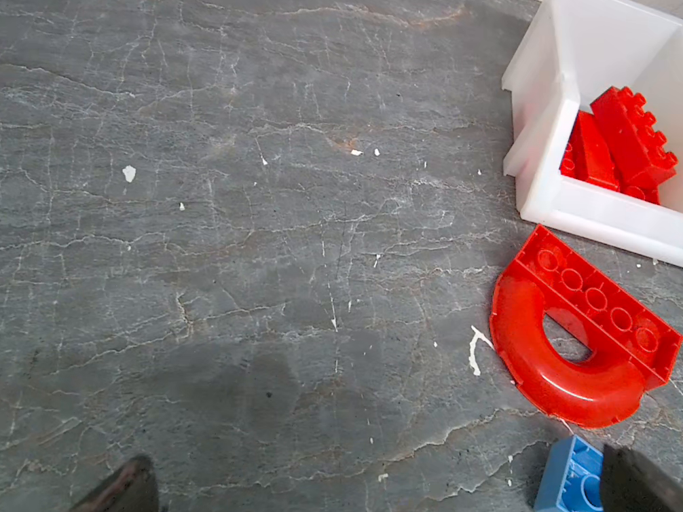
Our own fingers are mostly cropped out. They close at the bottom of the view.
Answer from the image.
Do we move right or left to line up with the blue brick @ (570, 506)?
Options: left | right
right
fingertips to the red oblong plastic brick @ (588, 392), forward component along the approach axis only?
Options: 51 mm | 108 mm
108 mm
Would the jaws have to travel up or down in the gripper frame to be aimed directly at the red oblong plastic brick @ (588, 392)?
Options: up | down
down
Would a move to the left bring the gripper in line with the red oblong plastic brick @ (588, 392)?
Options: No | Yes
No
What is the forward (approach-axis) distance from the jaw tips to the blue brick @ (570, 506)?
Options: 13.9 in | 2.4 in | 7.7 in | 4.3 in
2.4 in
